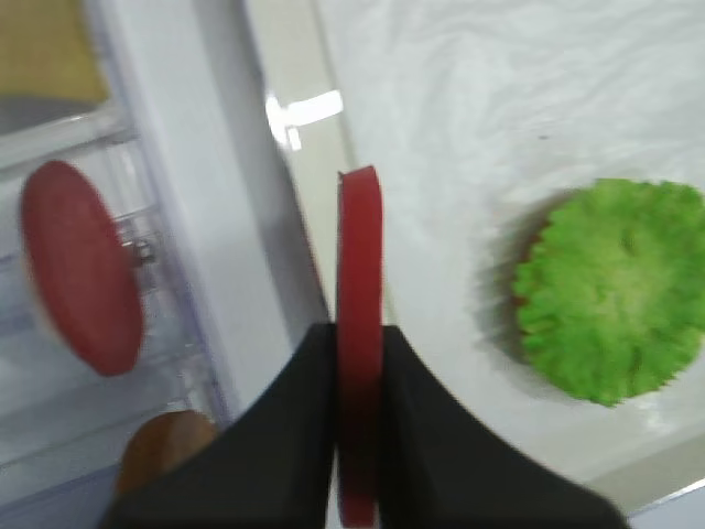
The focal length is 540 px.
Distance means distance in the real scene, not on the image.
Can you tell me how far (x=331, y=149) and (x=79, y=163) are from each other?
0.377ft

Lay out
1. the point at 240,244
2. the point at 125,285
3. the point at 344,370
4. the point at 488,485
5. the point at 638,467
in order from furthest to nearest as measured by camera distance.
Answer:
the point at 638,467
the point at 240,244
the point at 125,285
the point at 344,370
the point at 488,485

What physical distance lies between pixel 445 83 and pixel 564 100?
0.062m

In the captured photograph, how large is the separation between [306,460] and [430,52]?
0.752 ft

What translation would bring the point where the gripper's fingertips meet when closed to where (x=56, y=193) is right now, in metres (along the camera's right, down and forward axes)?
(-0.107, -0.044, 0.073)

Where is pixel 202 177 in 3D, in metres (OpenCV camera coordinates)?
(-0.072, -0.029, 0.256)

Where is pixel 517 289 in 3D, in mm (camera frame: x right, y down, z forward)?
(79, 24, 261)

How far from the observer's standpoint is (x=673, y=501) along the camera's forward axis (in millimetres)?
313

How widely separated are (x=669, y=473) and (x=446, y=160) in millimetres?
214

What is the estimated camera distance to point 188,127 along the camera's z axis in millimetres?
252

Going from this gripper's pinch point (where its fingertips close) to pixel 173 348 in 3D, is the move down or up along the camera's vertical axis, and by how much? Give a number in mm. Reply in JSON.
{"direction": "down", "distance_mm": 25}

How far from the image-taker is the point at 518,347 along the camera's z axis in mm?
287

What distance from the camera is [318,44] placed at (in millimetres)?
252

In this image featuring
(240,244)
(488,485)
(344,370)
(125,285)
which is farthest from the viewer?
(240,244)

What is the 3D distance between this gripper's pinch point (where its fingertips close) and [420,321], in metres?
0.161

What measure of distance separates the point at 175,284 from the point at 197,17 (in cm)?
12.4

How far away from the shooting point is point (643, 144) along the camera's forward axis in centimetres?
27.9

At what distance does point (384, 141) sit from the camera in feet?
0.862

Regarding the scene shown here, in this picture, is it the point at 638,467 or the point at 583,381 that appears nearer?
the point at 583,381

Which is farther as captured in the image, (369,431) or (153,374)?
(153,374)

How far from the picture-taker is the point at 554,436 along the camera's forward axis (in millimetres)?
297

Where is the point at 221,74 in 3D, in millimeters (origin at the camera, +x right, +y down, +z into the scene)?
(-61, -76, 251)

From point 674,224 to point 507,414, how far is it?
0.129 meters

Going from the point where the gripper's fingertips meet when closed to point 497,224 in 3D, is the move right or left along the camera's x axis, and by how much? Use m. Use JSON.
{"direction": "right", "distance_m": 0.072}

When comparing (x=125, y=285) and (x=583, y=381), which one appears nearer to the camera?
(x=125, y=285)

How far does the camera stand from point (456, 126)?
10.48 inches

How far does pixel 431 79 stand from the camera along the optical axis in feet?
0.858
